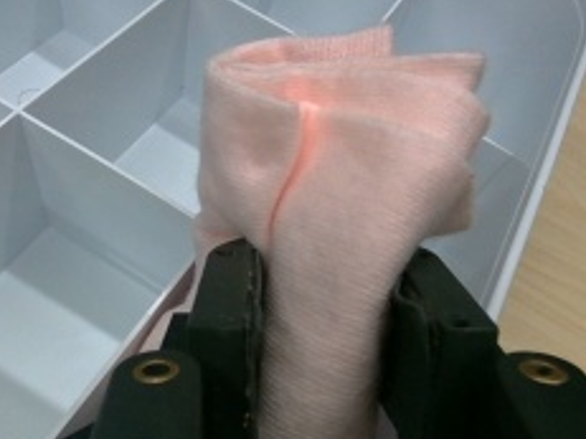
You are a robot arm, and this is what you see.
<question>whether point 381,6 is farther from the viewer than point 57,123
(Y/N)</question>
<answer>Y.</answer>
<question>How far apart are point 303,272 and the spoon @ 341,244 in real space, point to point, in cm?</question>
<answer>Not in this picture.</answer>
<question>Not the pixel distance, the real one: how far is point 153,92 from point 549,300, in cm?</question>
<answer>Approximately 17.3 cm.</answer>
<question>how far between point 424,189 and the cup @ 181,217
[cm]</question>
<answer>Not visible.</answer>
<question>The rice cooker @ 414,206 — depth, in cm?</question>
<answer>Rice cooker not found.</answer>
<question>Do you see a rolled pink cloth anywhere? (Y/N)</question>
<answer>Y.</answer>
